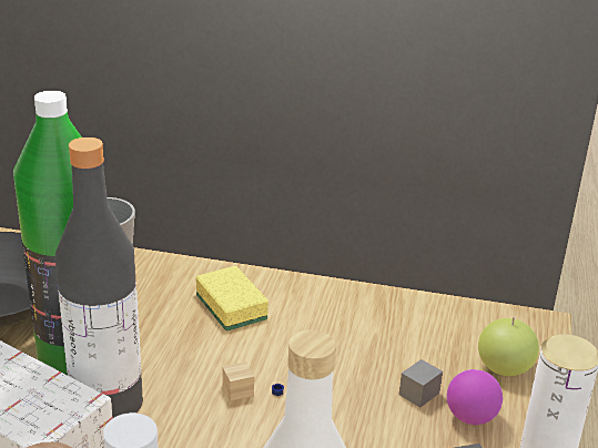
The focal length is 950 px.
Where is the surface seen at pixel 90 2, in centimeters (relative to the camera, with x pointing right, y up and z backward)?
(-30.9, 32.8, -140.4)

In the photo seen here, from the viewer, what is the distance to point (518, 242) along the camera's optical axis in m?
1.446

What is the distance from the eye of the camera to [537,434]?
3.033ft

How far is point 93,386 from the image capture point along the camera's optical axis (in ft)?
3.096

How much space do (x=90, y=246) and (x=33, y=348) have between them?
260 millimetres

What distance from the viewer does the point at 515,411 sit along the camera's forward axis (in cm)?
101.8

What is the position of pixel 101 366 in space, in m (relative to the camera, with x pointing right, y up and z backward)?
(-0.195, -0.141, -0.932)

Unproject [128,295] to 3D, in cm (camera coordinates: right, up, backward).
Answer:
(-16.5, -6.9, -91.3)

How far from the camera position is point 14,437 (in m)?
0.858

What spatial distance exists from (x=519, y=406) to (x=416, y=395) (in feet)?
0.368

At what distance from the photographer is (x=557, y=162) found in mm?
1373

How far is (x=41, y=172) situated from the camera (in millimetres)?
922

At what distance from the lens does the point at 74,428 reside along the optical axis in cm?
87.8

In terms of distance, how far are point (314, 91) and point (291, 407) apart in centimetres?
83.7

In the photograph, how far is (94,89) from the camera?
147.3 centimetres
